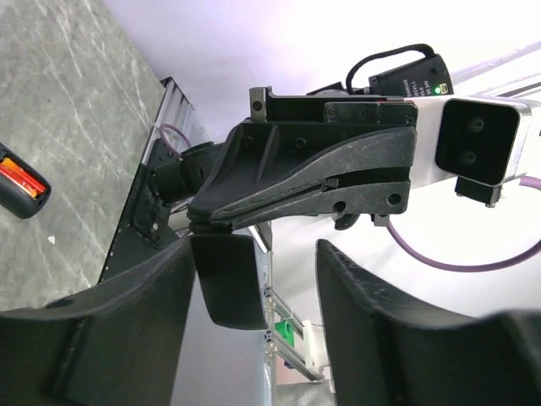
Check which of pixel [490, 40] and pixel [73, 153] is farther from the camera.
Pixel [490, 40].
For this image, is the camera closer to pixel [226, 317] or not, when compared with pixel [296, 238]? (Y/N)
Y.
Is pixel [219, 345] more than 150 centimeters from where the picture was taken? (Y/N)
N.
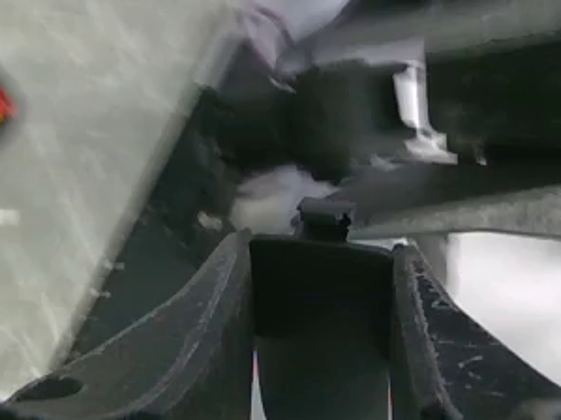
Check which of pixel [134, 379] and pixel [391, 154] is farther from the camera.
Pixel [391, 154].
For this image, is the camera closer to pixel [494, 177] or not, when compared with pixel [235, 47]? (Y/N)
Y.
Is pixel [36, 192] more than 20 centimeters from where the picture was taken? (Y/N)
Y.
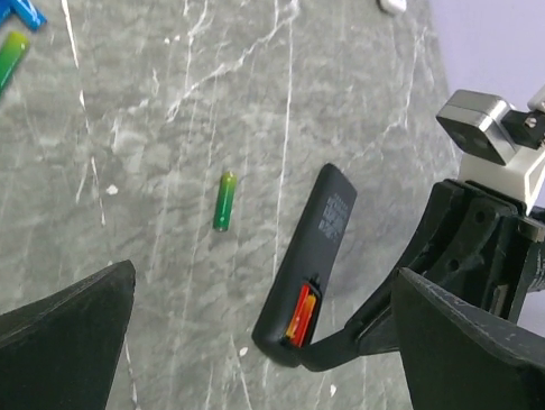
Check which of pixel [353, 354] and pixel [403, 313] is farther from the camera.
Pixel [353, 354].
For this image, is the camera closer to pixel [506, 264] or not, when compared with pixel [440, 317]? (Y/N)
N.
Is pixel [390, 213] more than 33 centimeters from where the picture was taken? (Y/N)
Y.
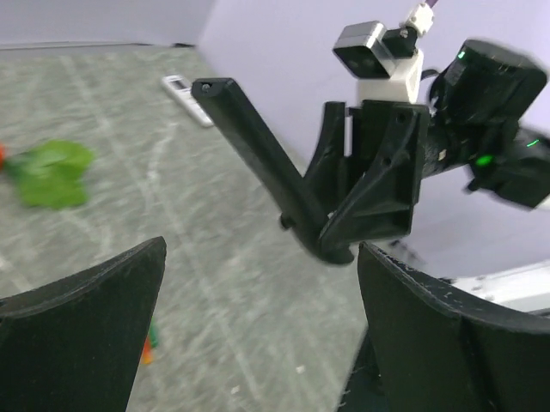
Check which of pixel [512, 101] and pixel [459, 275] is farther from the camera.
Pixel [459, 275].
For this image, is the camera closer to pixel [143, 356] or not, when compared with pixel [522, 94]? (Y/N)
N.
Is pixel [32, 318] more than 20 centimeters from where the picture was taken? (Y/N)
N.
